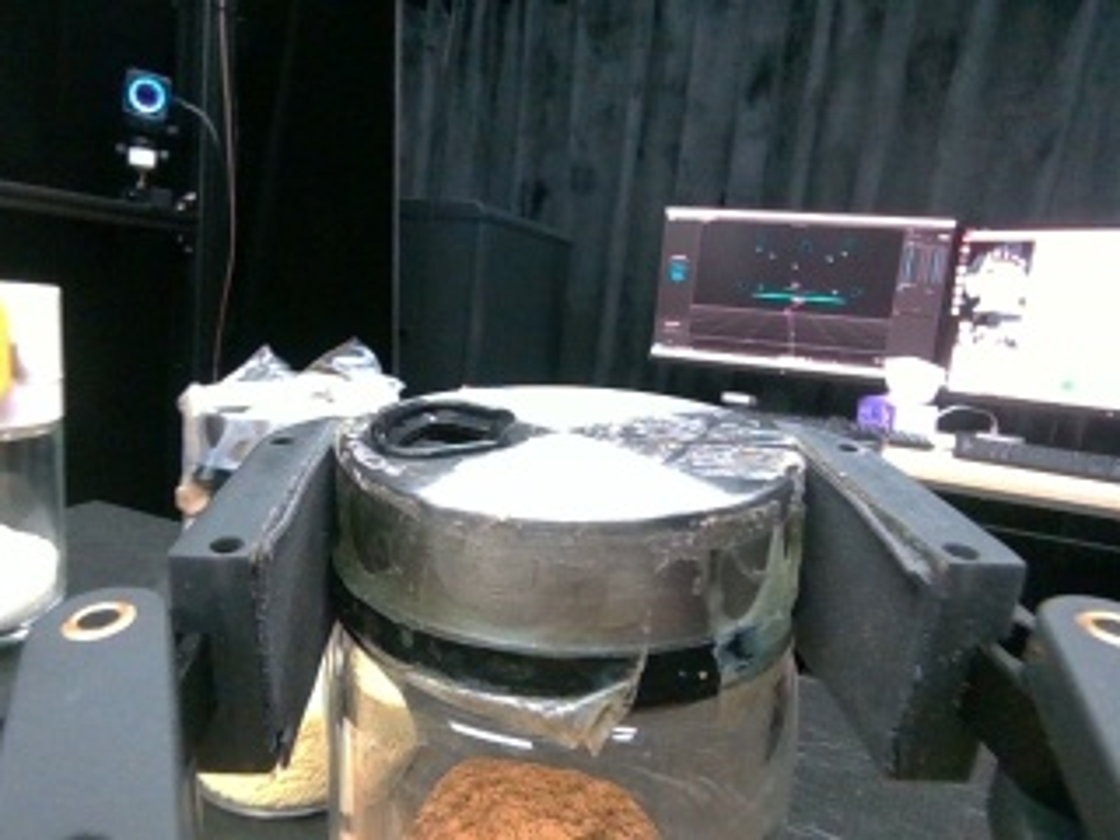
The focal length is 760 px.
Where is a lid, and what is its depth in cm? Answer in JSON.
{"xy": [568, 516], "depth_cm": 6.8}
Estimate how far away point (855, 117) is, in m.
1.82
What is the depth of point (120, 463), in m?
1.44
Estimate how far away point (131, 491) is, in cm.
147.0
